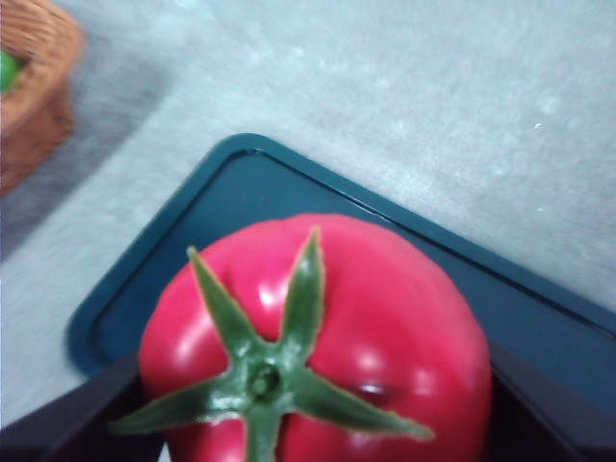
Measured from the camera, the tomato @ x=385, y=338 is 7 cm away.
The camera sees the tray @ x=241, y=192 at a depth of 26 cm.
The real-world distance between the tomato @ x=385, y=338 and the tray @ x=241, y=192 is approximately 20 cm.
Looking through the camera, pixel x=261, y=377 is about 7 cm away.
Of the two, pixel x=48, y=340 and pixel x=236, y=279, the one nearest the camera is pixel x=236, y=279.
The picture puts pixel x=244, y=147 at a depth of 27 cm.
From the viewpoint of this photo, pixel x=444, y=371 is 7 cm away.
Between pixel x=244, y=147 and pixel x=261, y=377, the distance is 21 cm.
